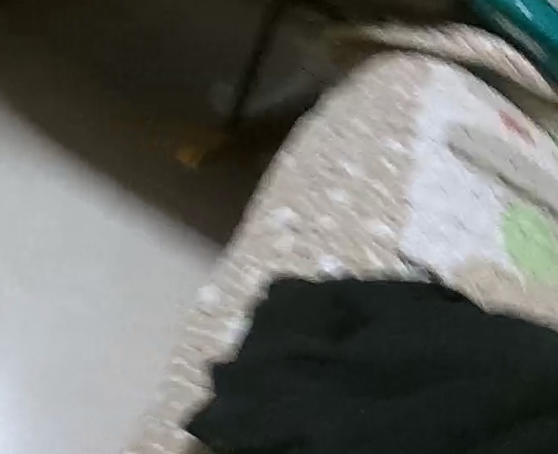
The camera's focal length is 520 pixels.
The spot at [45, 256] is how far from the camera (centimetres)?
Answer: 57 centimetres
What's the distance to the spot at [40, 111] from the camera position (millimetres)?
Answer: 722 millimetres
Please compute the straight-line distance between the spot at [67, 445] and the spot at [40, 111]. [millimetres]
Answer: 507 millimetres
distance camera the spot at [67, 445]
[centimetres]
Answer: 44 centimetres
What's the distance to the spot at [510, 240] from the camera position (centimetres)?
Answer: 33 centimetres
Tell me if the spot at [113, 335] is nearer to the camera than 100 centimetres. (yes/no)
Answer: yes
